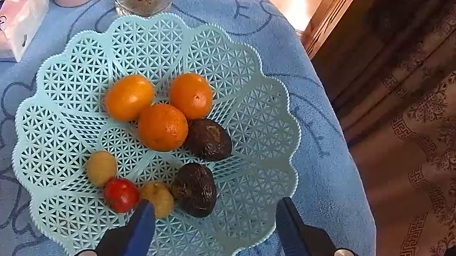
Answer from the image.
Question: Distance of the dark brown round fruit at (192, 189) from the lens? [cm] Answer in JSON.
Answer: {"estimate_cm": 19.5}

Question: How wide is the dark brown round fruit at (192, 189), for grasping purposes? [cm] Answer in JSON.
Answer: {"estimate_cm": 3.5}

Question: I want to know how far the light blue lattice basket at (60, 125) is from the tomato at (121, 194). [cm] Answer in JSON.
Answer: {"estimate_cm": 7.9}

